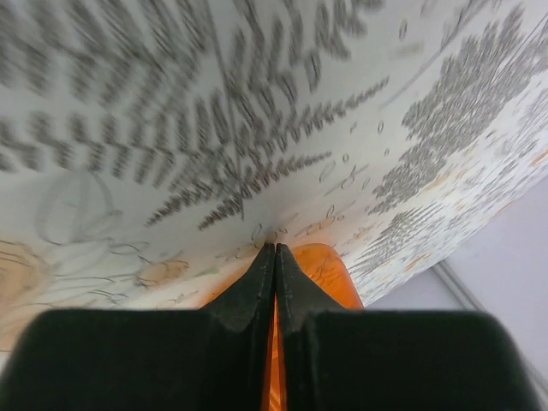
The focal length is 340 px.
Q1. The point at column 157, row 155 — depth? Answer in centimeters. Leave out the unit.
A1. 7.3

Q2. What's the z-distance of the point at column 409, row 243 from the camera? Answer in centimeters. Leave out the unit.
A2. 34.7

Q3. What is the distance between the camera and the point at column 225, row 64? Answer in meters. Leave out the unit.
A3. 0.064

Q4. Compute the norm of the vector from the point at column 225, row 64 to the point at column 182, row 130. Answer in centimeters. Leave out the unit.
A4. 1.7

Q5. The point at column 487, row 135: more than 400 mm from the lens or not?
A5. No.

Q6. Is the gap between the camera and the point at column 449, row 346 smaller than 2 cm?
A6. No.

